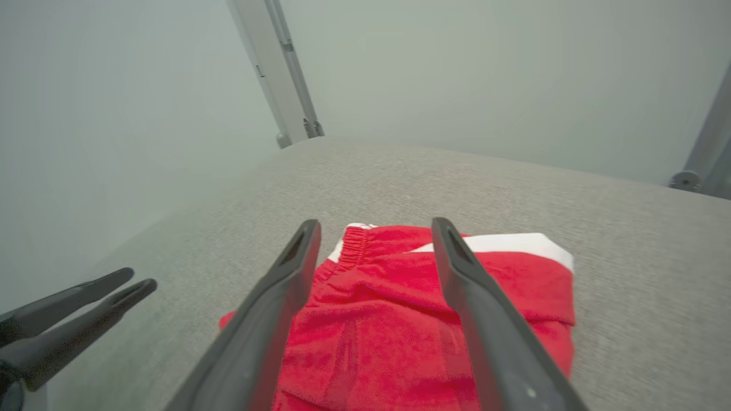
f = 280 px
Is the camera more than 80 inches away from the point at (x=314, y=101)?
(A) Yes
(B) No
(B) No
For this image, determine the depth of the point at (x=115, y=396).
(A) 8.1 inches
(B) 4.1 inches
(A) 8.1 inches
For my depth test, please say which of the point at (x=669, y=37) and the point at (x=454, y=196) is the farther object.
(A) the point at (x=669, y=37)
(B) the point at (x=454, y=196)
(A) the point at (x=669, y=37)
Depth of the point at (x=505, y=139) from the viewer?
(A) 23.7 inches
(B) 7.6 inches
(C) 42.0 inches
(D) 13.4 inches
(A) 23.7 inches
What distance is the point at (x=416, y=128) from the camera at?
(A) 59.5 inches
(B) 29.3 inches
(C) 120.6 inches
(B) 29.3 inches
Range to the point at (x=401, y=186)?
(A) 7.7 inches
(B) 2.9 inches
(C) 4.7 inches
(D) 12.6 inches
(D) 12.6 inches
